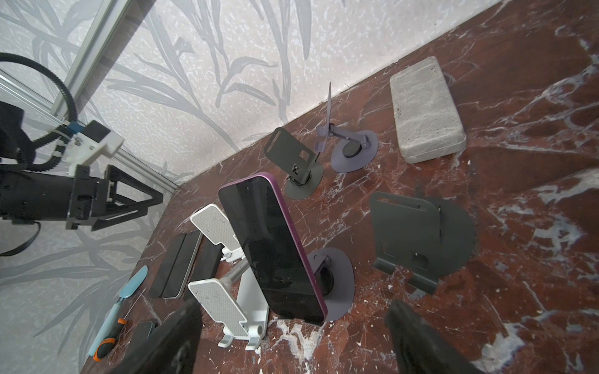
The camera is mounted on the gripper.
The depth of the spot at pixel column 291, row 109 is 57.8 cm.
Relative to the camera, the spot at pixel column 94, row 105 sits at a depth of 64.0 cm.
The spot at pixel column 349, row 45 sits 45.1 cm from the camera.
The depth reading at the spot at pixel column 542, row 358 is 14.5 cm.
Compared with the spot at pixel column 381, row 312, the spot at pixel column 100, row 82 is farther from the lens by 36.5 cm.
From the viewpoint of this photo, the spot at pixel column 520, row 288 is 16.7 cm away.
